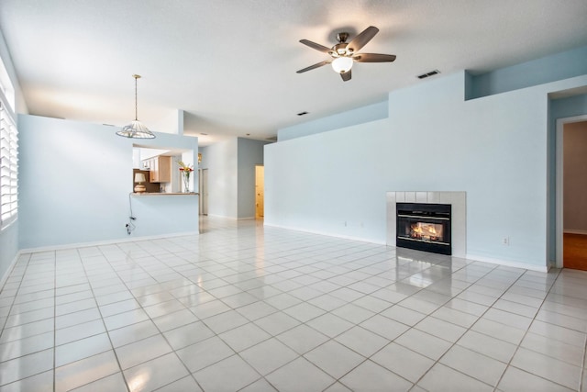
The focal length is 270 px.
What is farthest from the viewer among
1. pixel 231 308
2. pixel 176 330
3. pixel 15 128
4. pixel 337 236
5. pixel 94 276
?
pixel 337 236

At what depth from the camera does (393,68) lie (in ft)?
14.1

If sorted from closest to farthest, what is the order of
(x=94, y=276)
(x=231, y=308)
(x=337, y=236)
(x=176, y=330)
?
(x=176, y=330) < (x=231, y=308) < (x=94, y=276) < (x=337, y=236)

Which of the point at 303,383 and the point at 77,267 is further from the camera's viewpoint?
the point at 77,267

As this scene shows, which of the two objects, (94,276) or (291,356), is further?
(94,276)

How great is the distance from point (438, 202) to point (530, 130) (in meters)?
1.58

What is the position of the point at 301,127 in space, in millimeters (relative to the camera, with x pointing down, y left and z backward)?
(-2033, -230, -8039)

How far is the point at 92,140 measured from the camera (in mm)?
5441

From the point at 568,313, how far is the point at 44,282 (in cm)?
563

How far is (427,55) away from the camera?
12.7 feet

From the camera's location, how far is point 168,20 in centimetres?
304

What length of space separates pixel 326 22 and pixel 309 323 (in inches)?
123

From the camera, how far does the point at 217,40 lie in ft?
11.3

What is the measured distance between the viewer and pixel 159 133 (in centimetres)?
625

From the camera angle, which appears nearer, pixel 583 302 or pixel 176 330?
pixel 176 330

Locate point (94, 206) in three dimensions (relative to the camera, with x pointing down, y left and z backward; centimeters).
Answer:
(20, 400, -548)

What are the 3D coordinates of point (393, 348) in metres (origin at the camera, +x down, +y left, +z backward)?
(1.08, -0.71, -1.93)

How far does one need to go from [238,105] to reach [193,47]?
98.7 inches

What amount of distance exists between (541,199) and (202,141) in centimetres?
1006

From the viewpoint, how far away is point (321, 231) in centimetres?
689

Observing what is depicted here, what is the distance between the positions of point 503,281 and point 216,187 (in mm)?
9649

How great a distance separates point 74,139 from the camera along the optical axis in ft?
17.3

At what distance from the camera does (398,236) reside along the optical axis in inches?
207
